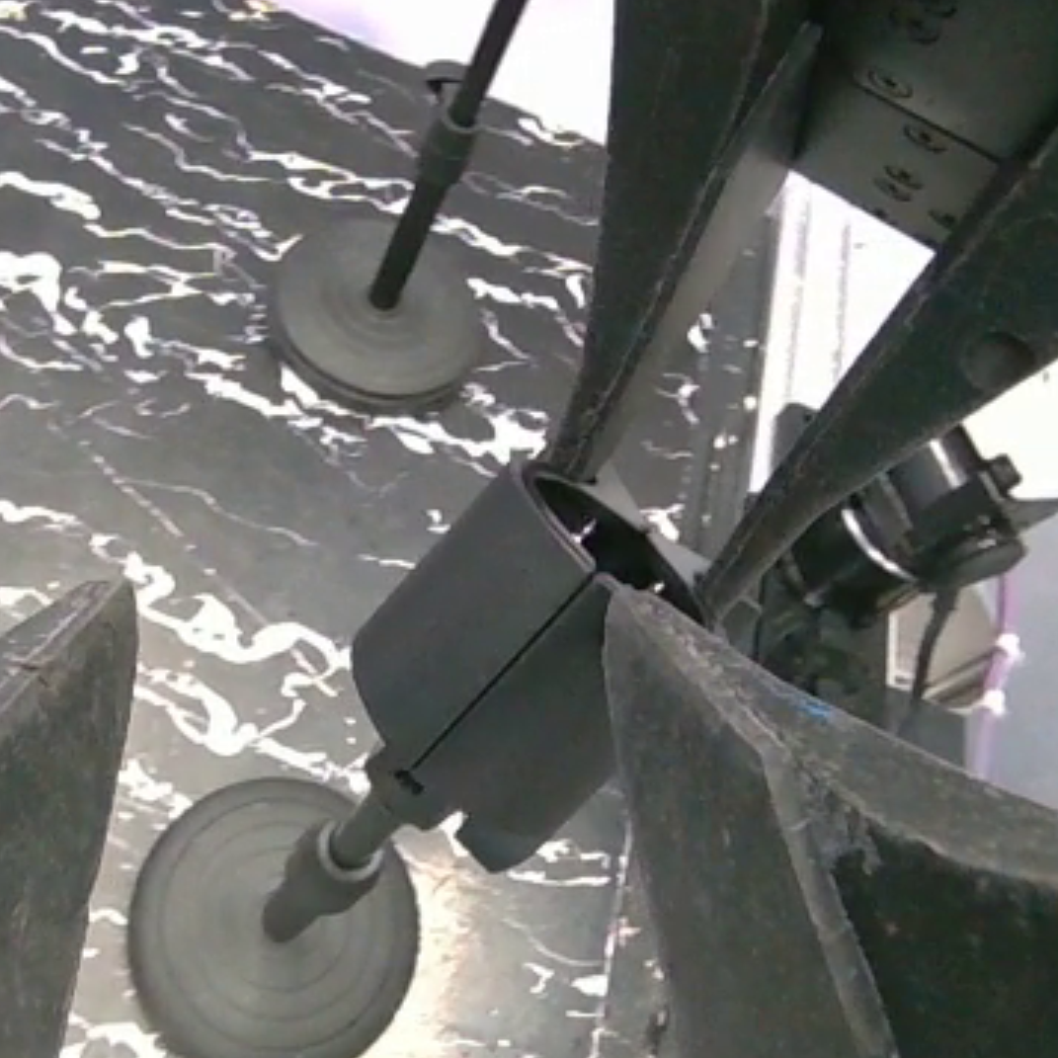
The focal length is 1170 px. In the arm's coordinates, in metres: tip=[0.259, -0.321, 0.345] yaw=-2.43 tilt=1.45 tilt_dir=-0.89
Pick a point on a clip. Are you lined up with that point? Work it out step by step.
Clip: at (493, 659)
Spot straight below the gripper: (132, 1001)
Error right in the picture ≈ 0.019 m
Error up in the picture ≈ -0.002 m
Picture right, in the arm's axes = (cos(yaw), sin(yaw)) = (cos(-2.43), sin(-2.43)) = (-0.757, -0.653)
Picture up, in the arm's axes = (-sin(yaw), cos(yaw)) = (0.653, -0.757)
Move = error right × picture right + error up × picture up = 0.019 × (-0.757, -0.653) + (-0.002) × (0.653, -0.757) = (-0.016, -0.011) m
Target = tip + move = (0.259, -0.321) + (-0.016, -0.011) = (0.243, -0.332) m
Distance to move = √((-0.016)² + (-0.011)²) = 0.019 m
Lined up (within 0.02 m)? 0.019 < 0.02, so yes
